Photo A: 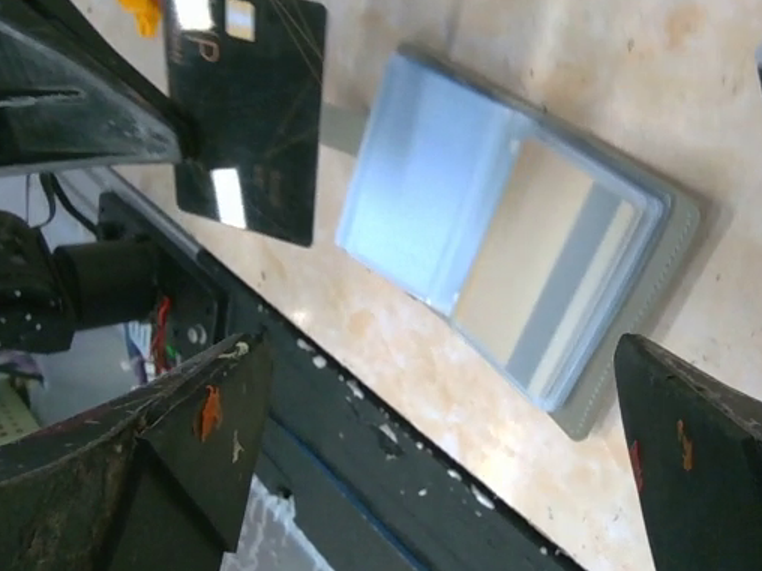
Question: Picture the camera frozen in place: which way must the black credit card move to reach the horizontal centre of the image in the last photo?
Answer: right

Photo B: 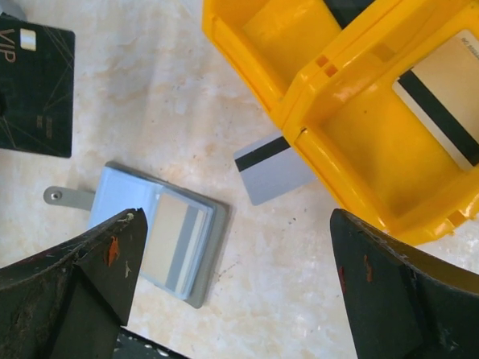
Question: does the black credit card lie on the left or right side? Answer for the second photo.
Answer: left

